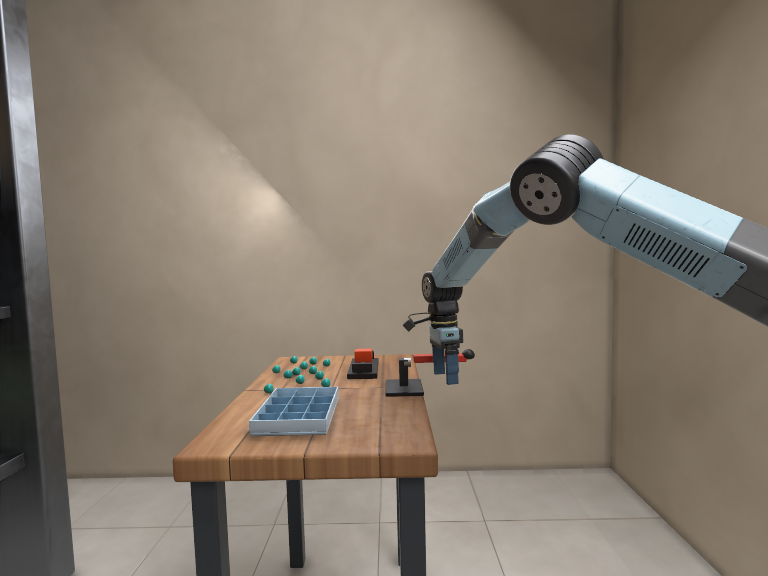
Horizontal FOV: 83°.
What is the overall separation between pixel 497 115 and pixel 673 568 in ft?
6.558

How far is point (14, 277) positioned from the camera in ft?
4.686

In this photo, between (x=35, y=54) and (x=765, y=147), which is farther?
(x=35, y=54)

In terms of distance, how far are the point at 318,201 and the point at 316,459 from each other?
158.1cm

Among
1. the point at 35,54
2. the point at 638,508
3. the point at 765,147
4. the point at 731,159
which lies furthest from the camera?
the point at 35,54

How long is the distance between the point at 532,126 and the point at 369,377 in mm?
1566

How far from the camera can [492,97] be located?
2142 mm

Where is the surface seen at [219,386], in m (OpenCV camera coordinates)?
(-0.854, 0.512, 2.272)

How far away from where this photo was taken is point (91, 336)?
2257mm

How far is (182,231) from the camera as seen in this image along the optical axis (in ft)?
7.247

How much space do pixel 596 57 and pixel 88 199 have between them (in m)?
2.607

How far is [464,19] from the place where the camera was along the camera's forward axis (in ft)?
6.934

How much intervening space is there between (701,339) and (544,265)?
0.765 m

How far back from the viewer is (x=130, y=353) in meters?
2.262

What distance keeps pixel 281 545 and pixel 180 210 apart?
5.283 feet

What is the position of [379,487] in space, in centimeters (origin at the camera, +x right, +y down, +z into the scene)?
(-2.2, 98.3, 215.6)

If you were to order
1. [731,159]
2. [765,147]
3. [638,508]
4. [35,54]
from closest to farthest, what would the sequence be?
[765,147], [731,159], [638,508], [35,54]

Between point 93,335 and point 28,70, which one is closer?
point 28,70

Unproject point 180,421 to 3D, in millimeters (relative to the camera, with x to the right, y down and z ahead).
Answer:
(-1065, 699, 2289)

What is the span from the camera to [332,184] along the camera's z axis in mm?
2183

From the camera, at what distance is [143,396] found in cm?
228.0

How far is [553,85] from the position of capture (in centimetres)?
213.5

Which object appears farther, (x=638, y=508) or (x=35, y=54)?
(x=35, y=54)
